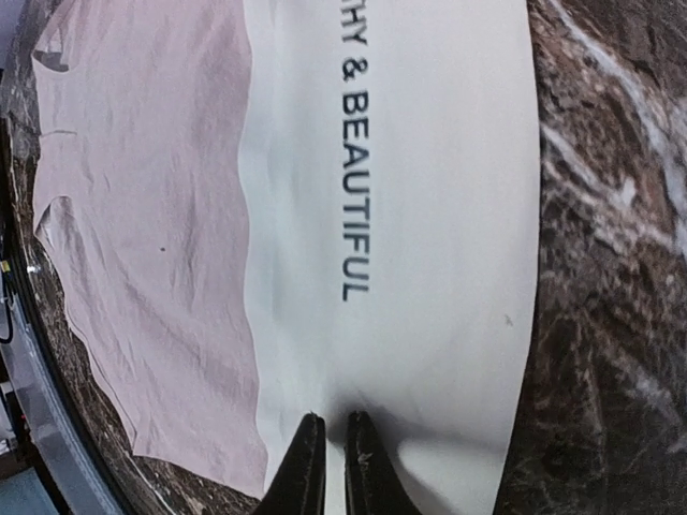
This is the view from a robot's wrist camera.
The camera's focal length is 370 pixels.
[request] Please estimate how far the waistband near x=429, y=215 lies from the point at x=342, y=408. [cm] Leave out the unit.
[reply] 5.7
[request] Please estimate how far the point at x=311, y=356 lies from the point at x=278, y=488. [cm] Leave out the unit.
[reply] 4.0
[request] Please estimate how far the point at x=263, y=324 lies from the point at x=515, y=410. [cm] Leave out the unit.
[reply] 7.3
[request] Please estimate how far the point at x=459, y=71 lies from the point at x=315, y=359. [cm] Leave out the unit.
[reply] 8.0
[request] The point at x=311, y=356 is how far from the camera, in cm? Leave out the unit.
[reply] 9.8
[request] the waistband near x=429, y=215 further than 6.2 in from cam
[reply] No
